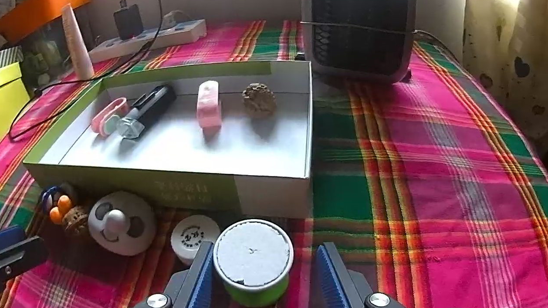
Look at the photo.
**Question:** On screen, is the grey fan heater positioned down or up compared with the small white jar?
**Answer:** Up

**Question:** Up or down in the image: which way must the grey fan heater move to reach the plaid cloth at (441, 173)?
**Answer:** Down

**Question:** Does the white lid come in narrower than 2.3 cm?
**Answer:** No

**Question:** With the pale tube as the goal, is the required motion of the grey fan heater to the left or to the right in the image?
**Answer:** Left

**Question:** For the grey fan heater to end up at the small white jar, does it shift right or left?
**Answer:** Left

